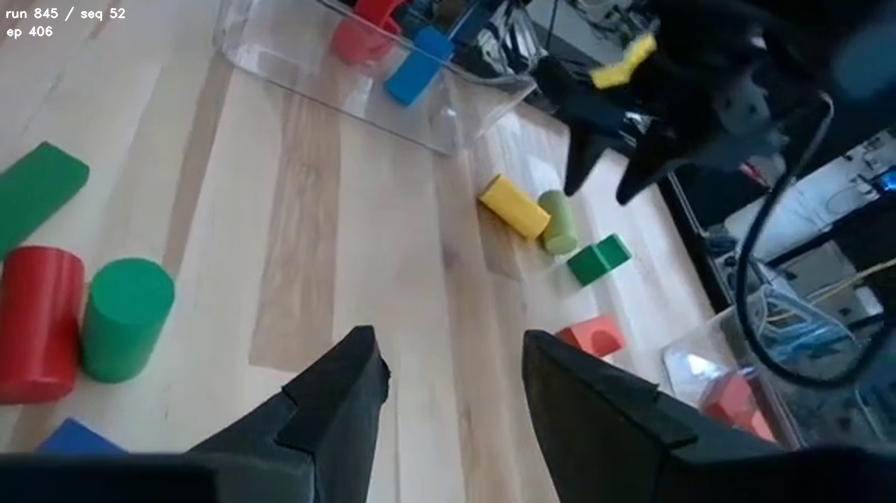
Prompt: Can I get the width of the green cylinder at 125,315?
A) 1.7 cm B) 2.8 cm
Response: B

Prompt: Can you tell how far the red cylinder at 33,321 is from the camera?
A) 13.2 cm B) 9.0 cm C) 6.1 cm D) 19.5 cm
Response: D

